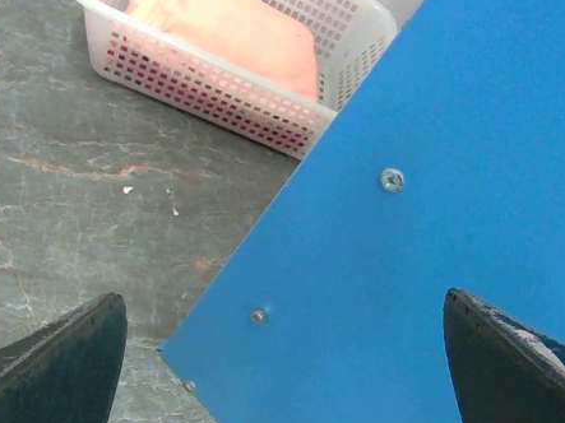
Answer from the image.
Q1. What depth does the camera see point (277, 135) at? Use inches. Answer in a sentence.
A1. From the viewpoint of this photo, point (277, 135) is 23.5 inches away.

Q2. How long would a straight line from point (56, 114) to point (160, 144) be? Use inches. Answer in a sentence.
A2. The direct distance between point (56, 114) and point (160, 144) works out to 3.9 inches.

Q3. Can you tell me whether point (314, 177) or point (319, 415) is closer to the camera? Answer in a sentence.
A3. From the camera's viewpoint, the closer of point (314, 177) and point (319, 415) is point (314, 177).

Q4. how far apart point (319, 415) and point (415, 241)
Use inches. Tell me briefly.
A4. Between point (319, 415) and point (415, 241), the distance is 6.0 inches.

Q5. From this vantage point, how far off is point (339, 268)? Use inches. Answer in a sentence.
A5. From the viewpoint of this photo, point (339, 268) is 10.7 inches away.

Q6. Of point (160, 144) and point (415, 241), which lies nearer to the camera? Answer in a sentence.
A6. When point (160, 144) and point (415, 241) are compared by distance to the camera, the closer is point (415, 241).

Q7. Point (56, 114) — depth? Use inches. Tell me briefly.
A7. Along the camera's viewing axis, point (56, 114) is 20.4 inches out.

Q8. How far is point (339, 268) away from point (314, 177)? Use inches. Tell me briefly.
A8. Straight-line distance, point (339, 268) to point (314, 177): 1.9 inches.

